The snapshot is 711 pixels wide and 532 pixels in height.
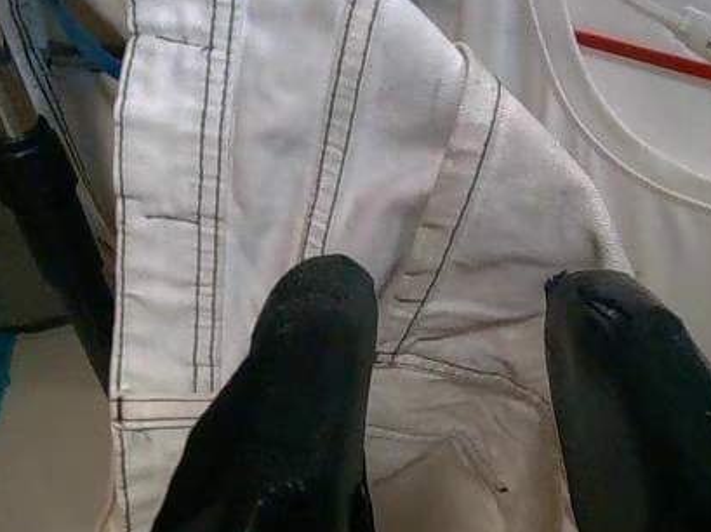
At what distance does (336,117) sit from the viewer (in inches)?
7.02

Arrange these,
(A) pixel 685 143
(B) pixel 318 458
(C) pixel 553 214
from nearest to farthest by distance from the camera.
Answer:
(B) pixel 318 458 → (C) pixel 553 214 → (A) pixel 685 143

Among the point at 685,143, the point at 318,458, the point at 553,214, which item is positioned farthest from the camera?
the point at 685,143

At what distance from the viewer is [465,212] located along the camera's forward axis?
18.2cm

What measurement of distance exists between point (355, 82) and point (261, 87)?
2.5 centimetres

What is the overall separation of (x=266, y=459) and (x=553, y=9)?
0.299m

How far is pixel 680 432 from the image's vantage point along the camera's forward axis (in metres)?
0.063

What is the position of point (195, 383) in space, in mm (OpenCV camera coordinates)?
(-46, 34, 210)

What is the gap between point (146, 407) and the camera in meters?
0.211

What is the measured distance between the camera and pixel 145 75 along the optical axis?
185 mm

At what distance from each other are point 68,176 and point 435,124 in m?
0.172

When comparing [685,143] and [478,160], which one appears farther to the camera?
[685,143]

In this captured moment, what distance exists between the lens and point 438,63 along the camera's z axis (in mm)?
166

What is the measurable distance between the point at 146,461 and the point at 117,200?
7.8 centimetres

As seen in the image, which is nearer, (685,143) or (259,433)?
(259,433)

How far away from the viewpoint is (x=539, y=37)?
1.056 ft

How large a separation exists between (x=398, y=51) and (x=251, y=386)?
118 mm

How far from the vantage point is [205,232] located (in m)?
0.195

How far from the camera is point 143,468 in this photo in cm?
21.6

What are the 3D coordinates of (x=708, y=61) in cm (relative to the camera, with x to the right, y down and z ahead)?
(14.7, -8.5, 28.1)

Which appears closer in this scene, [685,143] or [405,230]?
[405,230]

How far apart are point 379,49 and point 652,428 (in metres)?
0.126

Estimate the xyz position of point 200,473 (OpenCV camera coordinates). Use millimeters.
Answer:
(-14, 19, 66)
